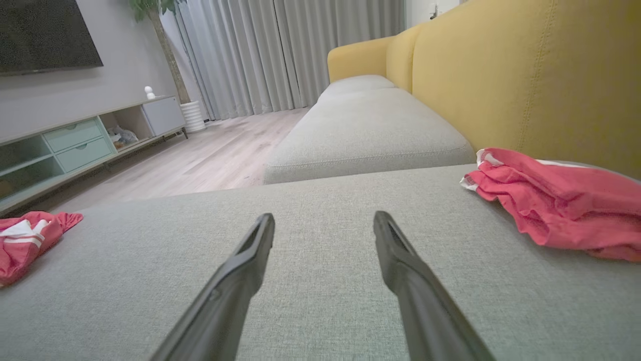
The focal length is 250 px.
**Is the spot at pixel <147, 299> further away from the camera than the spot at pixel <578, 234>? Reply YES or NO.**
YES

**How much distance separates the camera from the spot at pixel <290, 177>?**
646mm

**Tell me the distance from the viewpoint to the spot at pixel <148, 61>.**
2788mm

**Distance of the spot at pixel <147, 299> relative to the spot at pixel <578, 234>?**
387mm

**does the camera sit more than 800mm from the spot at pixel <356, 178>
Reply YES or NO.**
NO

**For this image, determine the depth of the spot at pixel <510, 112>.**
496mm

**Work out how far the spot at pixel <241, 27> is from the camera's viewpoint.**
3192mm

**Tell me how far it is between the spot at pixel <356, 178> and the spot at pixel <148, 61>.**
3513mm

